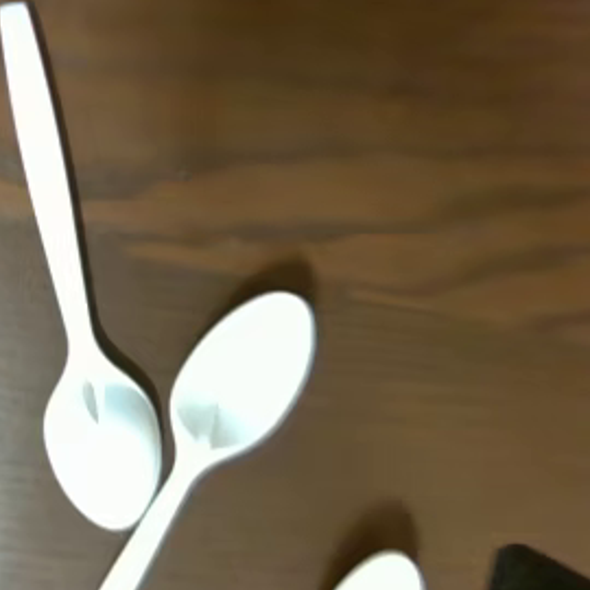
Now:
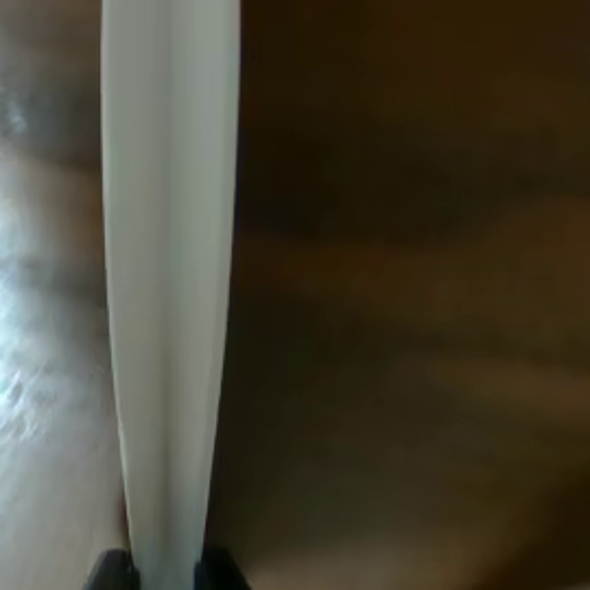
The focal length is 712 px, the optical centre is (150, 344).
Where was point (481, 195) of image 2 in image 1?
[138, 184]
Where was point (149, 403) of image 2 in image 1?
[37, 275]
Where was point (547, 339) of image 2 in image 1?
[177, 237]
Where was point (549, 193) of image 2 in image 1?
[159, 182]
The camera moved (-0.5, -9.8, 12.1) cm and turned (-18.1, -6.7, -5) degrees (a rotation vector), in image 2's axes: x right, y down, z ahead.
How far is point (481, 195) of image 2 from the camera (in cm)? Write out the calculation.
Match in image 1: (138, 184)
Lens distortion: small
Without the rotation = (138, 184) rotated by (18.1, 6.7, 5) degrees = (253, -78)
Parallax in y = -78 - 195 = -273 px
Pixels from centre = -78 - 344 = -422 px
Depth = (focal length × move down - pixels from centre × move ahead) / parallax = (712 × (-9.8) - (-422) × 12.1) / (-273) = (-6977.6 - (-5106.2)) / (-273) = -1871.4 / (-273) = 6.9 cm
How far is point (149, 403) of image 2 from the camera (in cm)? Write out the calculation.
Match in image 1: (37, 275)
Lens distortion: small
Without the rotation = (37, 275) rotated by (18.1, 6.7, 5) degrees = (133, 28)
Parallax in y = 28 - 403 = -375 px
Pixels from centre = 28 - 344 = -316 px
Depth = (focal length × move down - pixels from centre × move ahead) / parallax = (712 × (-9.8) - (-316) × 12.1) / (-375) = (-6977.6 - (-3823.6)) / (-375) = -3154 / (-375) = 8.4 cm
